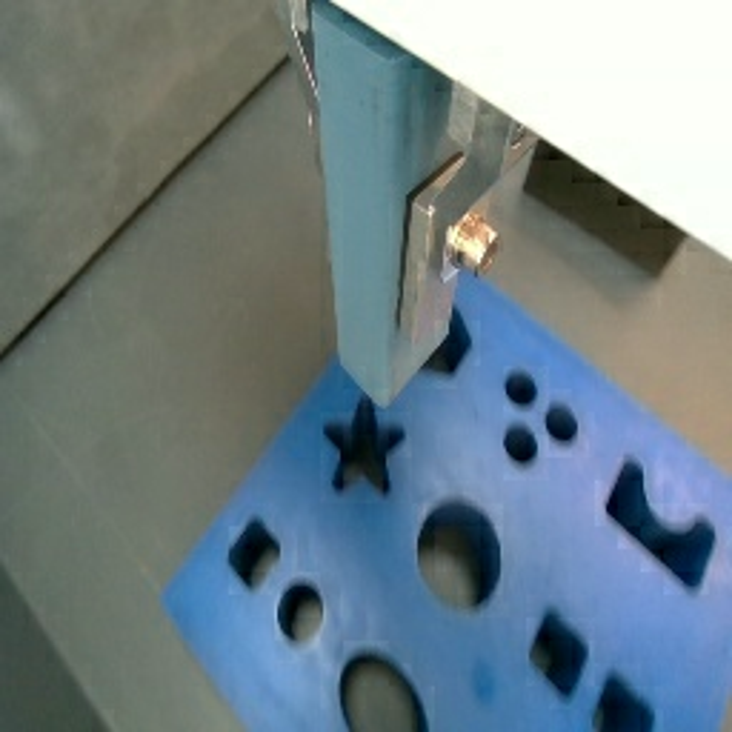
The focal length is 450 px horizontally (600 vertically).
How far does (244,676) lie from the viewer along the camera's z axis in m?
0.21

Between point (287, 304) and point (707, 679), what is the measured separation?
0.965 feet

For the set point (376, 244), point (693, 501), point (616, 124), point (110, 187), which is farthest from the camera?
point (110, 187)

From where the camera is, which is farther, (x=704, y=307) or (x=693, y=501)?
(x=704, y=307)

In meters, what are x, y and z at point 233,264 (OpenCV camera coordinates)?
(-0.100, -0.063, 0.360)

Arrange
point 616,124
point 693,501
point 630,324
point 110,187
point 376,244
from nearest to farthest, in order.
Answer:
point 616,124 → point 376,244 → point 693,501 → point 630,324 → point 110,187

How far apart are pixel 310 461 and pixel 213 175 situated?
0.810 feet

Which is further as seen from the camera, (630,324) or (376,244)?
(630,324)

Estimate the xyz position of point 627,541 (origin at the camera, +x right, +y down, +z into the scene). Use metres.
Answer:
(0.138, 0.066, 0.227)

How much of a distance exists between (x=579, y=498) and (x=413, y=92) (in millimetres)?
198

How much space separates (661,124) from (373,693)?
0.811ft

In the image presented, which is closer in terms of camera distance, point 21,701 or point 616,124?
point 616,124

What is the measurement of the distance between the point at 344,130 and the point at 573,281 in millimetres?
290

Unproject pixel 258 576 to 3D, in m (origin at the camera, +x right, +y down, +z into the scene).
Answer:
(-0.059, 0.092, 0.265)

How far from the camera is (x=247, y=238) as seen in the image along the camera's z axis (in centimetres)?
36.9

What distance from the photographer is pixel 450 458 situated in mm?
245

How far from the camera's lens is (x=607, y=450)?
245 mm

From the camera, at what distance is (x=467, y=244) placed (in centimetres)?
11.9

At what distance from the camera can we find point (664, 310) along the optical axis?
0.34 m

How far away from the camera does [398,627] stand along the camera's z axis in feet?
0.71

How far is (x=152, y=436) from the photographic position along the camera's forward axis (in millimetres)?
308

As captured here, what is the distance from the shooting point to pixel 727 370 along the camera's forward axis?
317 millimetres

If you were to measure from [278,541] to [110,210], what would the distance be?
26.6 cm
